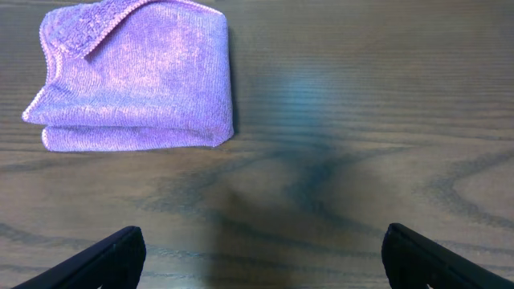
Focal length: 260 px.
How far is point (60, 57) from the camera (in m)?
0.196
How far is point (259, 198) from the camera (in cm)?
19.8
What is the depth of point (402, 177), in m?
0.204
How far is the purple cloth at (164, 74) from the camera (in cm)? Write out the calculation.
Real size ≈ 14.6 cm
Edges: (47, 76), (229, 74)
Size in pixels = √((229 − 47)² + (76 − 74)²) = 182 px
Depth = focal length × real size / size in pixels = 260 × 14.6 / 182 = 20.9 cm
